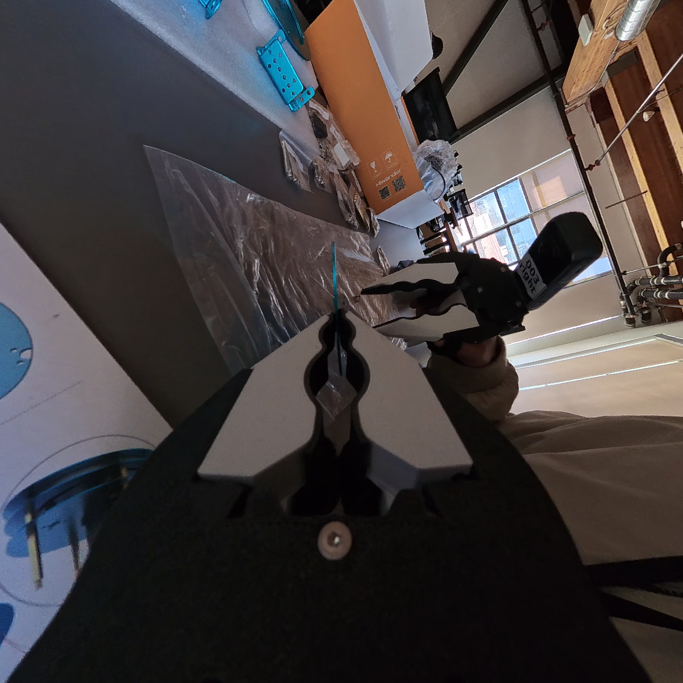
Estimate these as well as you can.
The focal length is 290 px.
Checking the surface at (364, 427) against the surface at (280, 667), the one with less depth is the surface at (280, 667).
Along the camera's viewing axis, the surface at (555, 32) is 4.453 m out.
Relative to the camera, the surface at (562, 657) sits at a depth of 0.038 m.
Straight-line distance, the surface at (406, 97) to the surface at (364, 427): 2.596 m.
A string stretched from the surface at (555, 32) to the surface at (0, 568) would measure 7.377 m.
The image puts the surface at (406, 97) at a depth of 1.979 m.
